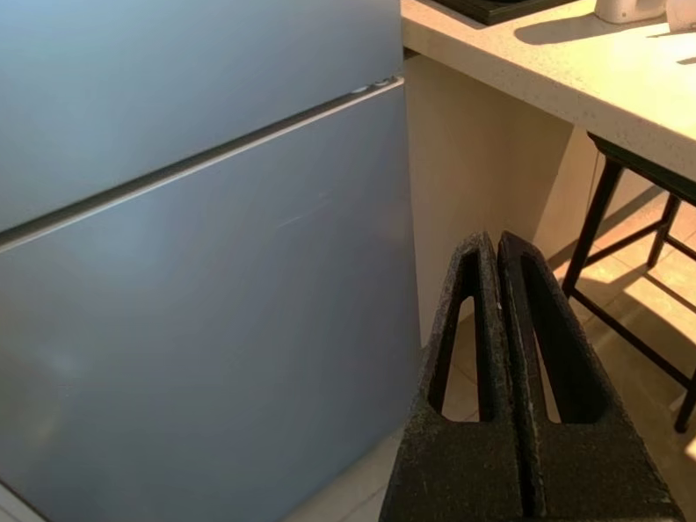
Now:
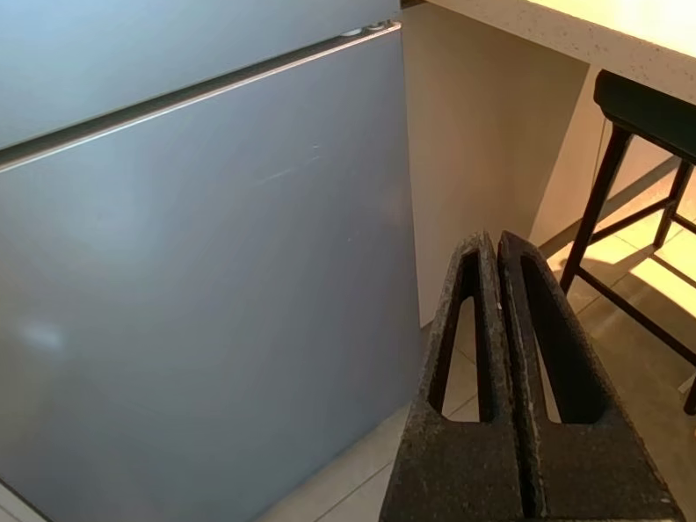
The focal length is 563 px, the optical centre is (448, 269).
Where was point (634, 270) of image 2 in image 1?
[627, 289]
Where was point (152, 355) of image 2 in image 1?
[171, 388]
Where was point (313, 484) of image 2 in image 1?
[318, 501]
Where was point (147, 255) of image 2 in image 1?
[169, 299]
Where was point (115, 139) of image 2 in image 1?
[143, 198]
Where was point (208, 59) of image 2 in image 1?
[227, 121]
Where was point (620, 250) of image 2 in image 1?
[615, 269]
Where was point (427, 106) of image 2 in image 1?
[428, 144]
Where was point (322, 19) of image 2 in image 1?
[332, 79]
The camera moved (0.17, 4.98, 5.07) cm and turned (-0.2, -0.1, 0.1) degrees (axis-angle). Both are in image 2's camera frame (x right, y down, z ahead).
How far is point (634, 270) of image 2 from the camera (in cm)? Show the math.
Same point in image 1: (627, 289)
Lens distortion: small
Without the rotation = (627, 289) rotated by (0.2, 0.1, -0.1) degrees = (628, 287)
Parallax in y = 287 - 270 = 17 px
Pixels from centre = 287 - 269 = 18 px
Depth = (focal length · move down - pixels from centre · move ahead) / parallax = (563 · 4.98 - 18 · 5.07) / 17 = (2803.74 - 91.26) / 17 = 2712.48 / 17 = 159.6 cm
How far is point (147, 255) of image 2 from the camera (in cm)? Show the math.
Same point in image 1: (169, 299)
Lens distortion: small
Without the rotation = (169, 299) rotated by (0.2, 0.1, -0.1) degrees = (170, 297)
Parallax in y = 297 - 255 = 42 px
Pixels from centre = 297 - 269 = 28 px
Depth = (focal length · move down - pixels from centre · move ahead) / parallax = (563 · 4.98 - 28 · 5.07) / 42 = (2803.74 - 141.96) / 42 = 2661.78 / 42 = 63.4 cm
